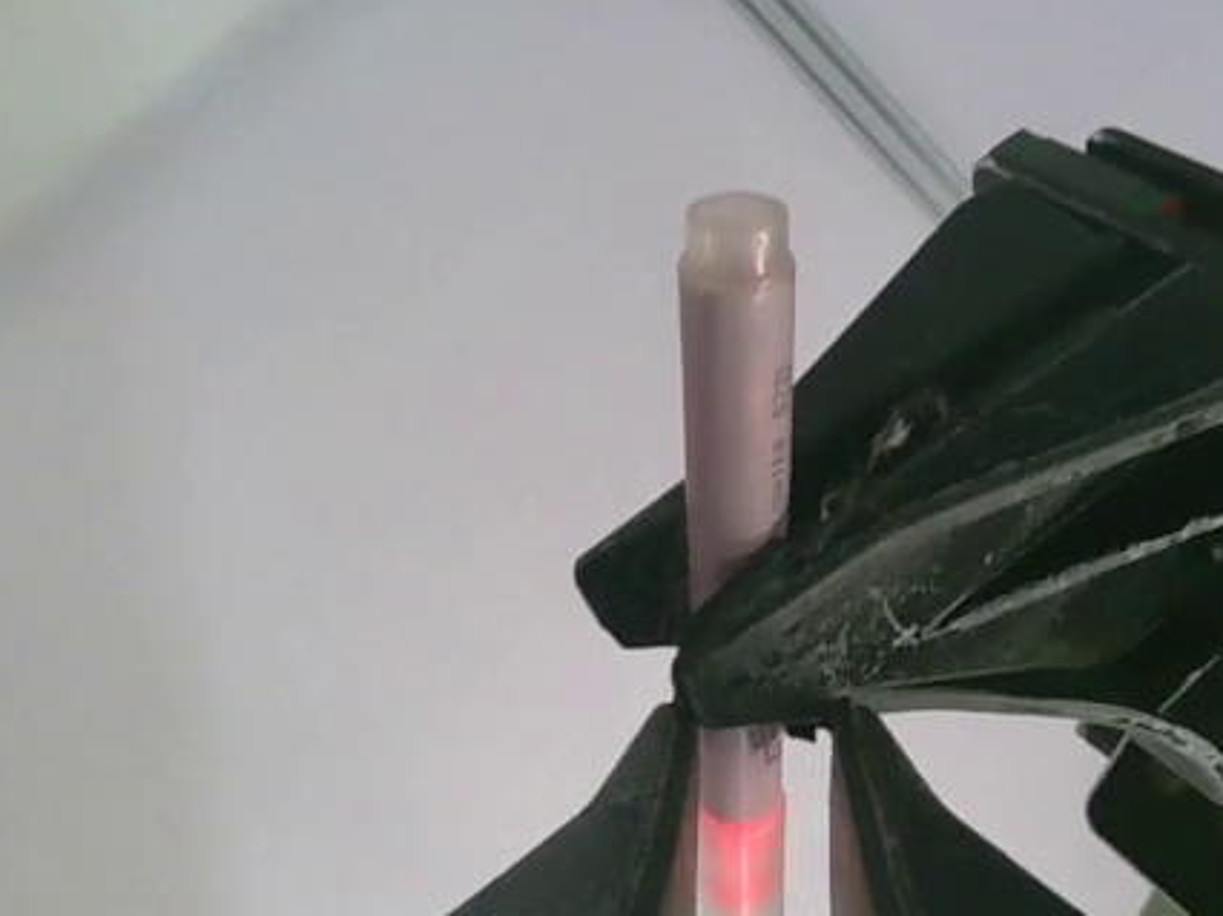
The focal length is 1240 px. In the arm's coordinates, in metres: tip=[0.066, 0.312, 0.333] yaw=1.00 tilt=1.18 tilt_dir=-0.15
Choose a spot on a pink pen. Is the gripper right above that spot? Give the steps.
Pink pen: at (733, 262)
Where the gripper would land: (658, 609)
Error right in the picture ≈ 0.036 m
Error up in the picture ≈ 0.017 m
Picture right, in the arm's axes = (cos(yaw), sin(yaw)) = (cos(1.00), sin(1.00)) = (0.540, 0.841)
Picture up, in the arm's axes = (-sin(yaw), cos(yaw)) = (-0.841, 0.540)
Move = error right · picture right + error up · picture up = 0.036 · (0.540, 0.841) + 0.017 · (-0.841, 0.540) = (0.005, 0.039) m
Goal = tip + move = (0.066, 0.312) + (0.005, 0.039) = (0.071, 0.351) m
Distance to move = √(0.005² + 0.039²) = 0.039 m
Lined up (within 0.02 m)? 0.039 ≥ 0.02, so no
